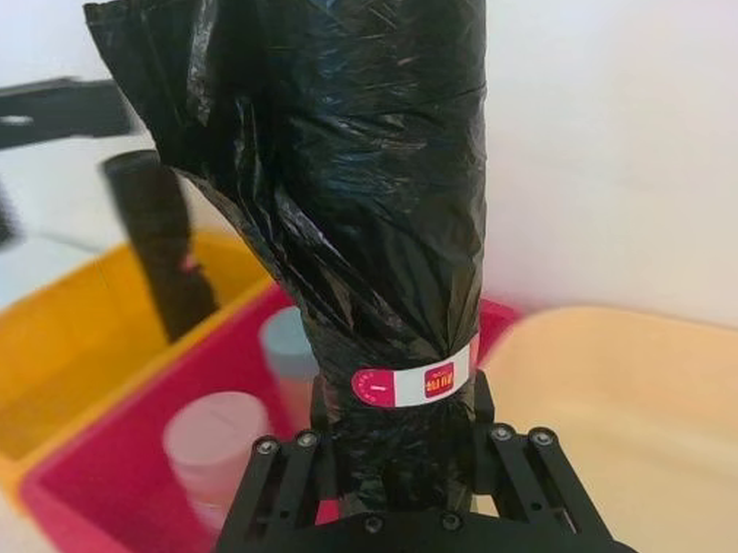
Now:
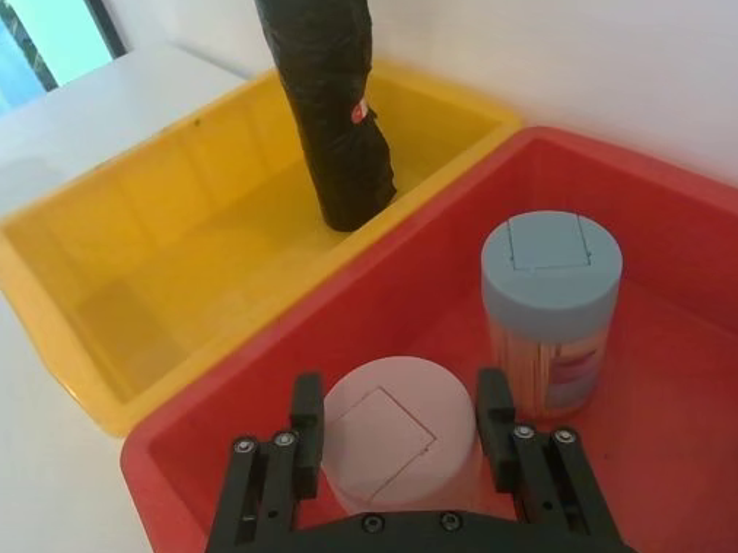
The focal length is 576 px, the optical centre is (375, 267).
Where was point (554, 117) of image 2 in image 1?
hidden
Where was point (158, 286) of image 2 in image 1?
[29, 415]
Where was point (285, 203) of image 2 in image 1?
[137, 341]
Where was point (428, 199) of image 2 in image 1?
[235, 313]
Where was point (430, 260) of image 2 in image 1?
[240, 353]
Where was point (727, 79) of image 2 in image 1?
hidden
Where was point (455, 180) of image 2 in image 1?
[253, 300]
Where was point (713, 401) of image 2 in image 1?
hidden
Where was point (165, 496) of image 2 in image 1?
[52, 505]
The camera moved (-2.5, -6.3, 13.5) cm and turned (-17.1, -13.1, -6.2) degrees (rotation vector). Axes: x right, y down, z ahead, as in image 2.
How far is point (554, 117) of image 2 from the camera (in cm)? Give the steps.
In image 1: hidden, so can't triangulate
Depth ≈ 30.6 cm
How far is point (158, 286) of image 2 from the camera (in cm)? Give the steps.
In image 1: (29, 415)
Lens distortion: small
Without the rotation = (29, 415) rotated by (17.1, 13.1, 6.2) degrees = (191, 207)
Parallax in y = 207 − 286 = -79 px
Pixels from centre = 207 − 267 = -60 px
Depth = (focal length × move down − pixels from centre × move ahead) ÷ parallax = (576 × (-6.3) − (-60) × 13.5) ÷ (-79) = (-3628.8 − (-810)) ÷ (-79) = -2818.8 ÷ (-79) = 35.7 cm
